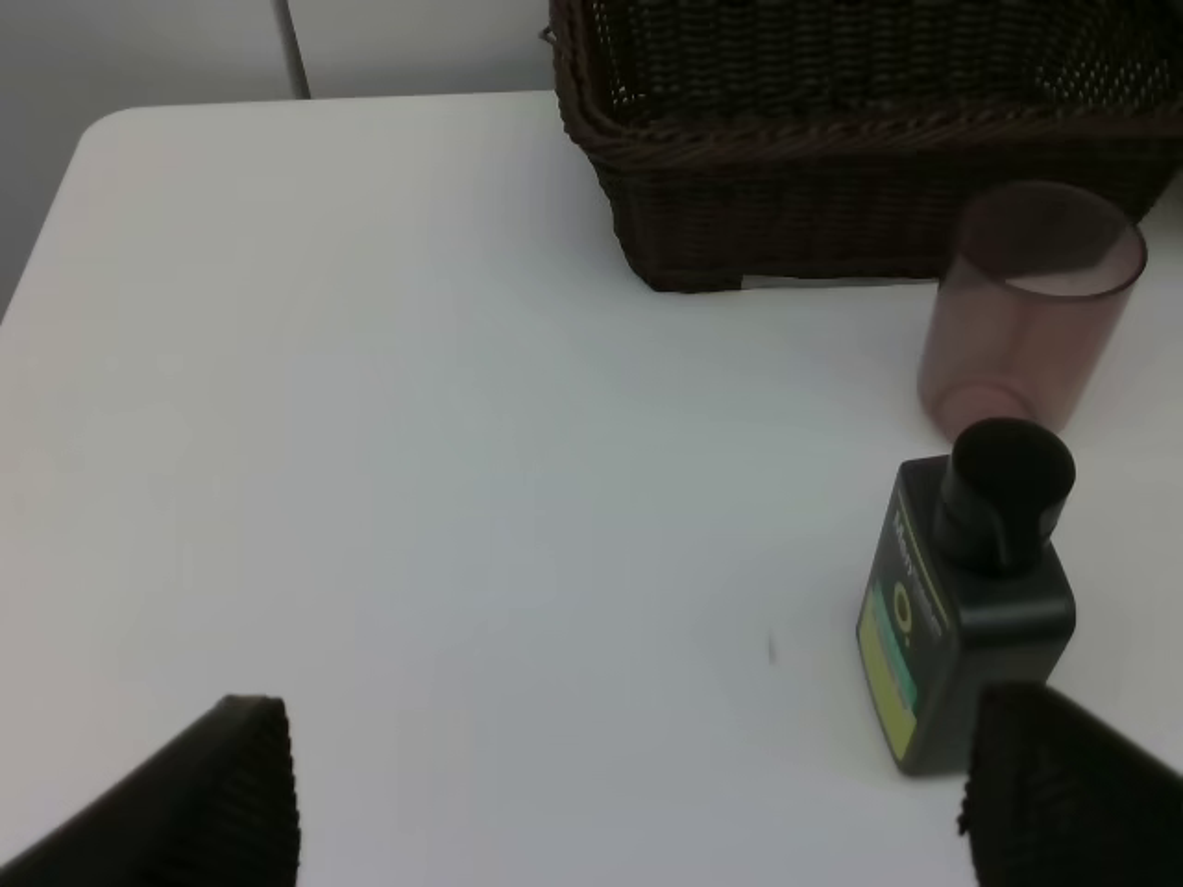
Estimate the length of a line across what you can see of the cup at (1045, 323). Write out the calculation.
True span ~ 6.4 cm
Edges: (939, 290), (1106, 342)
Span in the image = sqrt((1106 - 939)**2 + (342 - 290)**2) = 175 px
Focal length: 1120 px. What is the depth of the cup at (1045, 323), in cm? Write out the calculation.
Distance from the camera = focal length * true span / span in the image = 1120 * 6.4 / 175 = 41.0 cm
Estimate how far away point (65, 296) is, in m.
0.556
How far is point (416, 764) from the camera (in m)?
0.393
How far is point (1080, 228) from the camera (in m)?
0.437
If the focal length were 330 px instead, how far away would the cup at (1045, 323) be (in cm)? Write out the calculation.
Distance from the camera = focal length * true span / span in the image = 330 * 6.4 / 175 = 12.1 cm
